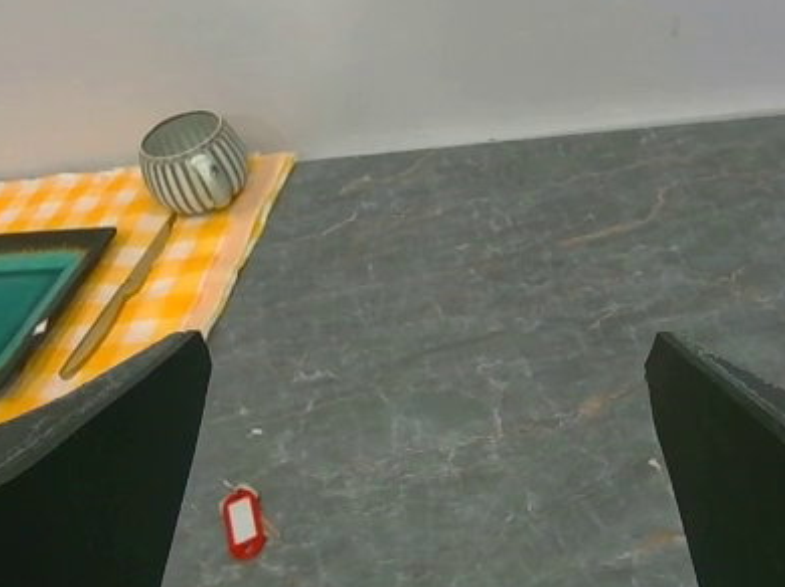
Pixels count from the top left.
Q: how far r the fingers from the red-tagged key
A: 0.394 m
